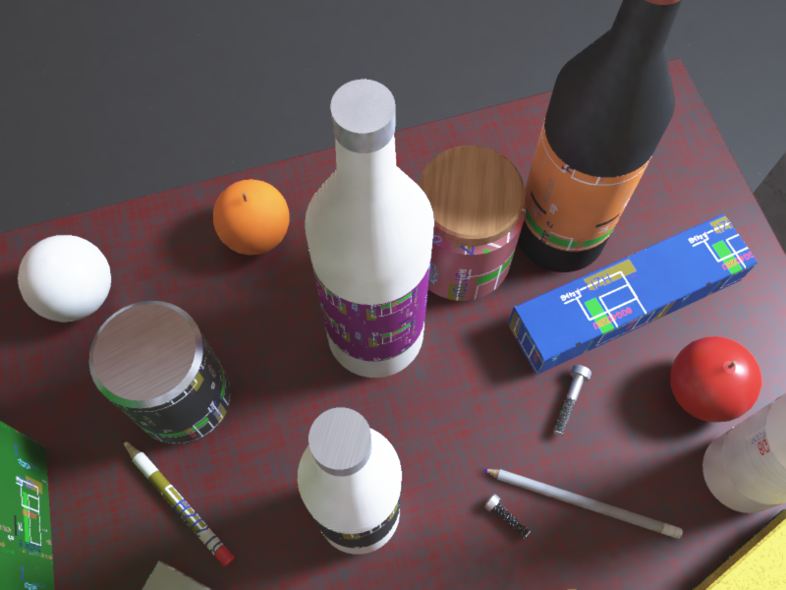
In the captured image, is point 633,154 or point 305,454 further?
point 633,154

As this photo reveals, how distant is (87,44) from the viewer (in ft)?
6.218

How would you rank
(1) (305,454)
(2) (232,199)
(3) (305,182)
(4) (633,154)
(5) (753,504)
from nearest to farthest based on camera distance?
(1) (305,454) < (4) (633,154) < (5) (753,504) < (2) (232,199) < (3) (305,182)

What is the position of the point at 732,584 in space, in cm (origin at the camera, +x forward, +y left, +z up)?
(55.6, -22.4, -19.1)

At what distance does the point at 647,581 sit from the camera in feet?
1.953

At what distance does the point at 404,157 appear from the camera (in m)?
0.730

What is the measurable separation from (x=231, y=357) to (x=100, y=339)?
0.130 metres

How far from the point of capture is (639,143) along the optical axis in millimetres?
516

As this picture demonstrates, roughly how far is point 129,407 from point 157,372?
28mm

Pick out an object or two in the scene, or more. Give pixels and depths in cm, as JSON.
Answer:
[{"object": "box", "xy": [630, 293], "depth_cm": 64.1}, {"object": "ball", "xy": [64, 278], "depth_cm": 61.8}]

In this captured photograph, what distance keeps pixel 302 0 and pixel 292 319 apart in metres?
1.457

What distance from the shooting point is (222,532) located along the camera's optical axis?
1.996 ft

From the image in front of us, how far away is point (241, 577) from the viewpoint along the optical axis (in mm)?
596

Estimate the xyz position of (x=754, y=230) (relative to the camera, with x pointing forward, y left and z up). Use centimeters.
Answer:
(70.3, -30.1, 5.4)

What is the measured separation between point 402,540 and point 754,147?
149.1 centimetres

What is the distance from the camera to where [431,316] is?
2.209 feet

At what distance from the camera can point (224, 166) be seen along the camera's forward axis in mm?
1772
